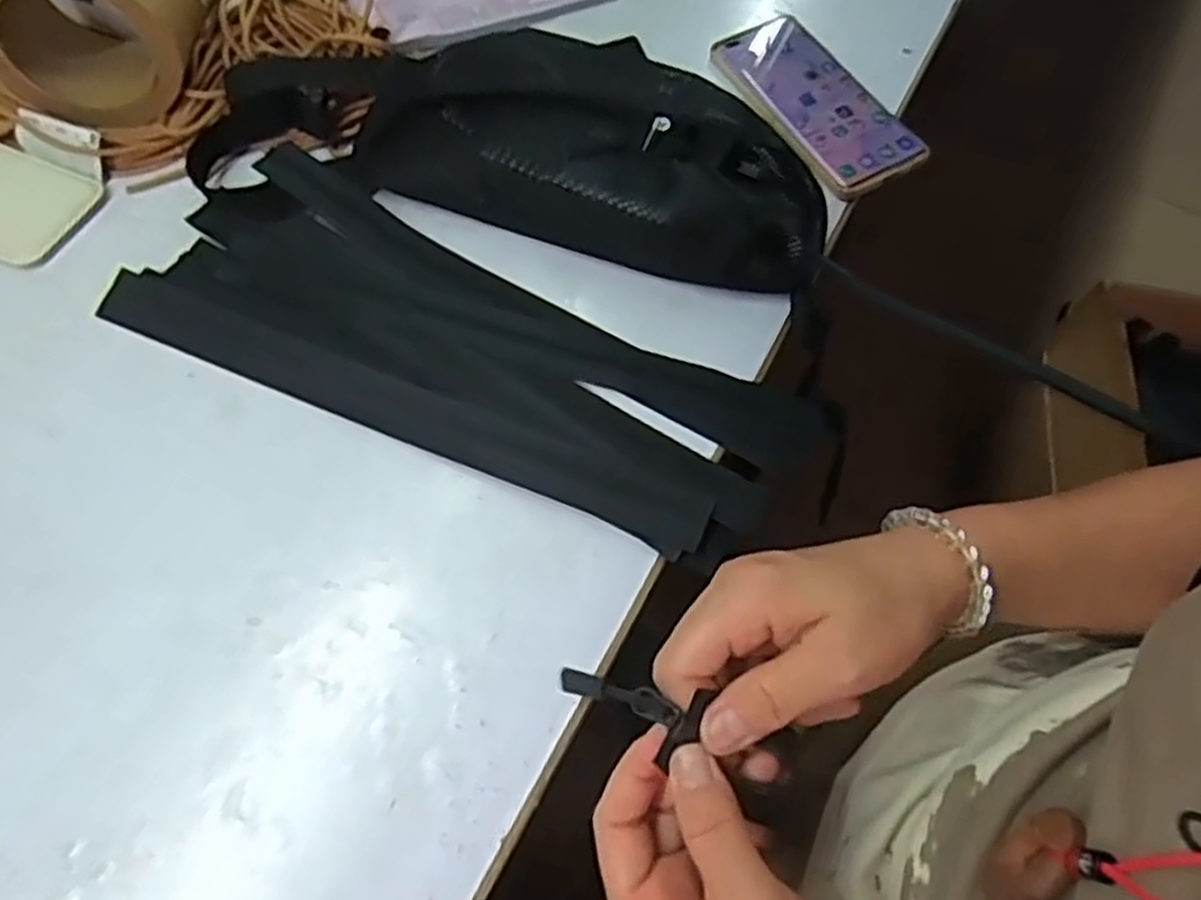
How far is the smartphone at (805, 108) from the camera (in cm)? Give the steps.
Edge pixels: (740, 32), (890, 180)
Actual span across the view ≈ 15.0 cm
Apparent span = √((890 - 740)² + (180 - 32)²) = 211 px
Focal length ≈ 810 px
Distance from the camera = focal length × actual span / apparent span = 810 × 15.0 / 211 = 57.6 cm
